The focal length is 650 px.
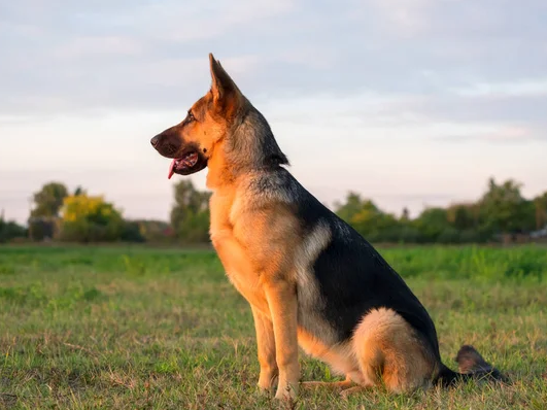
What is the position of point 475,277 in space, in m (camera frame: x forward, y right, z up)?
(14.17, 4.39, -1.58)

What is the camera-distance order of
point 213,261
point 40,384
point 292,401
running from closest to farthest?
point 292,401 → point 40,384 → point 213,261

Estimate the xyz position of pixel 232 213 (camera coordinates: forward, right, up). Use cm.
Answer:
(482, -30, -6)

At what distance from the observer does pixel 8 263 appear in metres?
20.5

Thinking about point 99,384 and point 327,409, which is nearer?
point 327,409

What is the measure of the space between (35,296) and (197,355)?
5.44 m

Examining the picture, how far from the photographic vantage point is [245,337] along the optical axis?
7592mm

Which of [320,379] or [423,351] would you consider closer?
[423,351]

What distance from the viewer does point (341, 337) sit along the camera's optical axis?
189 inches

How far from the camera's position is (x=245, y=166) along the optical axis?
4939 millimetres

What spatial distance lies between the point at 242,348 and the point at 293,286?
94.6 inches

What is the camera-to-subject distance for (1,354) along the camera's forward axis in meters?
6.20

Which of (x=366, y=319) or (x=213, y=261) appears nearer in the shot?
(x=366, y=319)

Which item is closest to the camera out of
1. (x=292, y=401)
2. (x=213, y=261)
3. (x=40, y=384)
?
(x=292, y=401)

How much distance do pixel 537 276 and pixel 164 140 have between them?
1109cm

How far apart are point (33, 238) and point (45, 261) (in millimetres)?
28753

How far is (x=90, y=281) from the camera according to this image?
14.4 meters

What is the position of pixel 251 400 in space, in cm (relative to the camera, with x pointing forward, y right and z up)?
(459, -15, -137)

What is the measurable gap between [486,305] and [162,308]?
5.17 meters

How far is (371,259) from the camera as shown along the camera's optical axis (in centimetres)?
494

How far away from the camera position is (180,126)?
520cm

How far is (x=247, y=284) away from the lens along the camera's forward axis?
4.81 metres

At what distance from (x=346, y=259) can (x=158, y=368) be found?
6.84 ft
